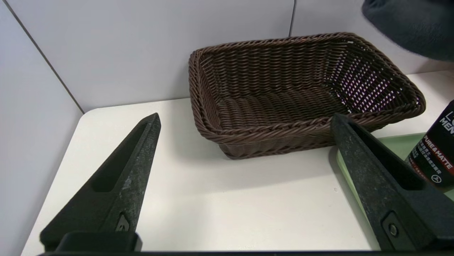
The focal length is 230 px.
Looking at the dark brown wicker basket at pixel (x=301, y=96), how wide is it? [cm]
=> Roughly 19.0 cm.
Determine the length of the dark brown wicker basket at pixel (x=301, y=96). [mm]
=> It comes to about 299 mm.
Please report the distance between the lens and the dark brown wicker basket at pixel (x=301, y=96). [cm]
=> 43.2 cm, roughly.
